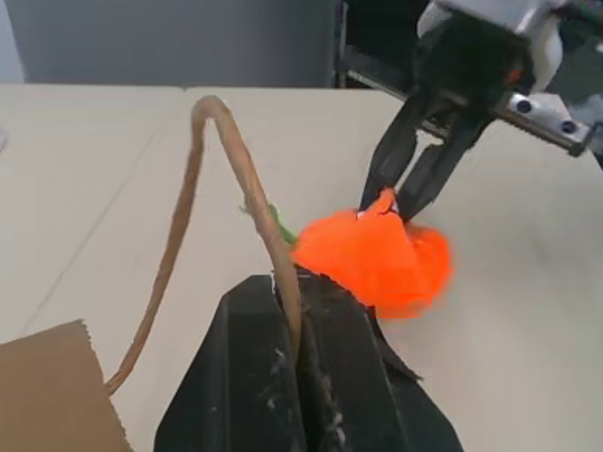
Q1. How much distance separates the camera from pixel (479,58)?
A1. 0.260 m, roughly.

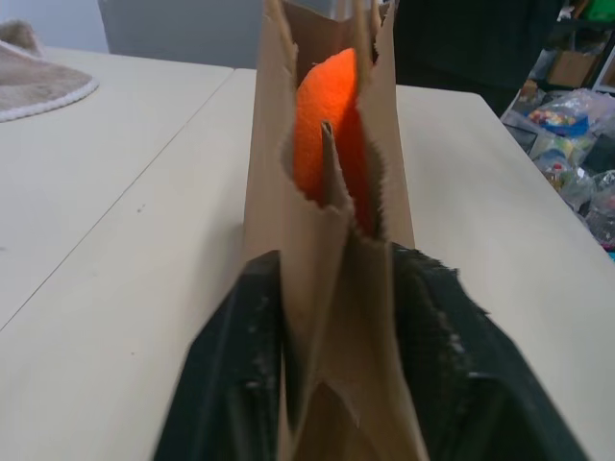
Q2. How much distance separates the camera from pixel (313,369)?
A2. 0.074 m, roughly.

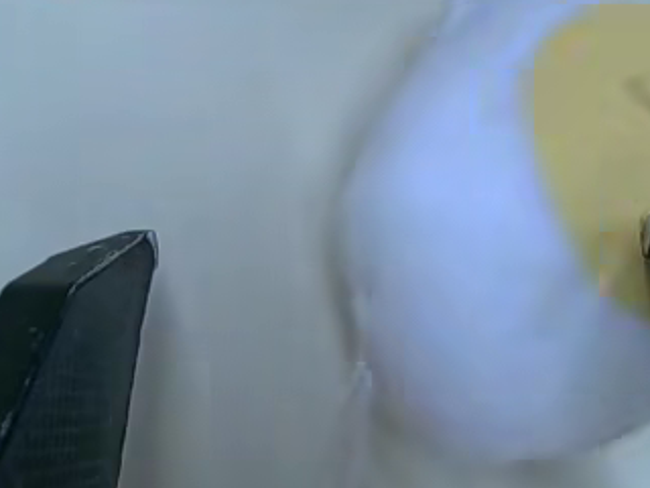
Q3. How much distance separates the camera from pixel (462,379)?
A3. 0.104 m, roughly.

